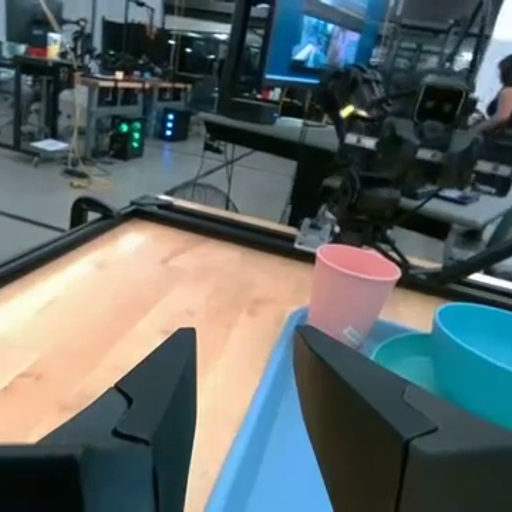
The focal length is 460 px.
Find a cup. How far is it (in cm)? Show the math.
Pixel: (334, 303)
Edge pixels: (313, 272), (382, 309)
Apparent span = √((382 − 313)² + (309 − 272)²) = 78 px
Physical span ≈ 7.7 cm
Distance from the camera = focal length × physical span / apparent span = 460 × 7.7 / 78 = 45.4 cm
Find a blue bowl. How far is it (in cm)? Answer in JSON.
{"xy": [494, 367], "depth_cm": 35.6}
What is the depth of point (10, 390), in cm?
37.1
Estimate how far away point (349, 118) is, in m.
0.535
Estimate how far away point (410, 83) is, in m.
0.557
